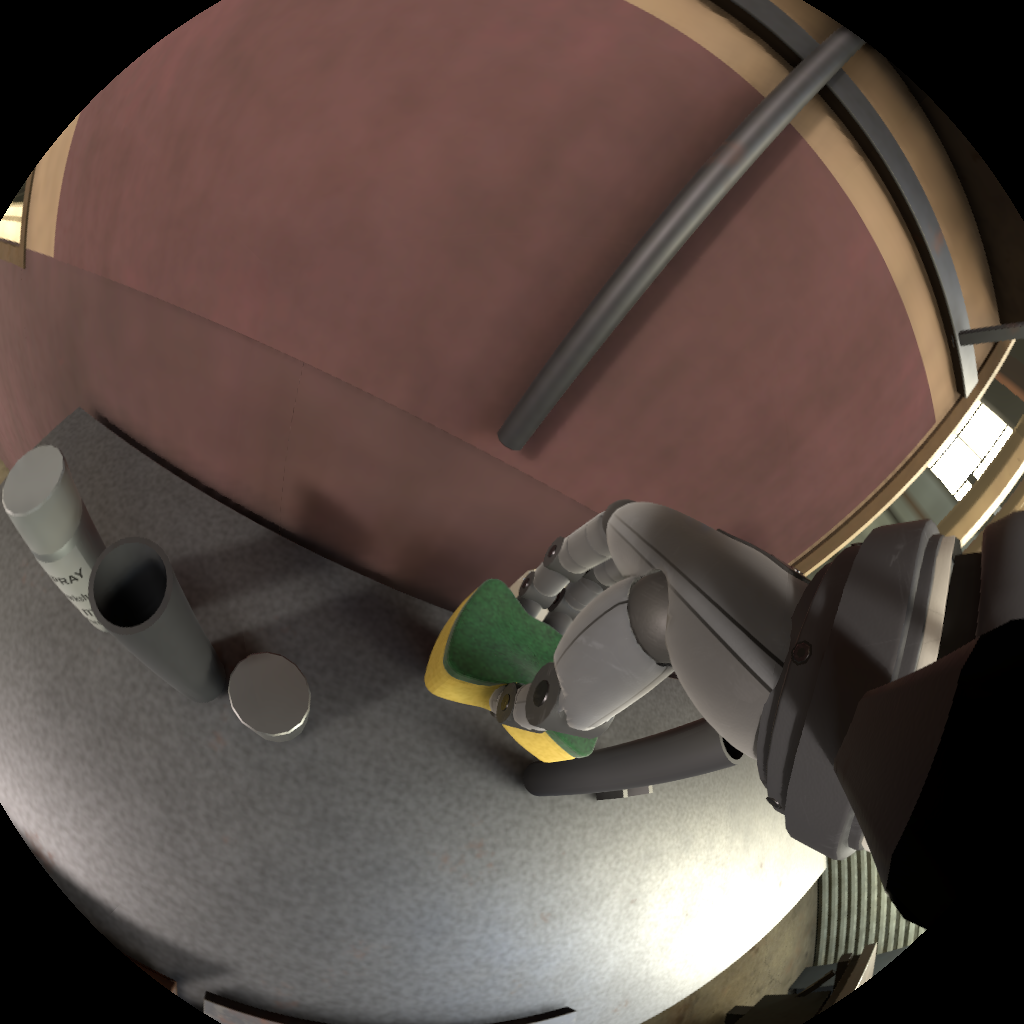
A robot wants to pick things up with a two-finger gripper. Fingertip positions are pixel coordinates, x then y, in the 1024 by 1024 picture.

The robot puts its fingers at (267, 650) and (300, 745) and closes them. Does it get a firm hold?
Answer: Yes

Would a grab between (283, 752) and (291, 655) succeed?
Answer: Yes

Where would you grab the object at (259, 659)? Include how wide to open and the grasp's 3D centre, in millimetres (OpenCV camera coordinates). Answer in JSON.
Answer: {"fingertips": [[254, 744], [290, 656]], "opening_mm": 89, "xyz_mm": [-202, 158, 221]}

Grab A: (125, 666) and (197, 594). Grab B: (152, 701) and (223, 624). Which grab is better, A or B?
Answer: A

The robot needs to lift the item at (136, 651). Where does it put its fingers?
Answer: [[103, 648], [187, 567]]

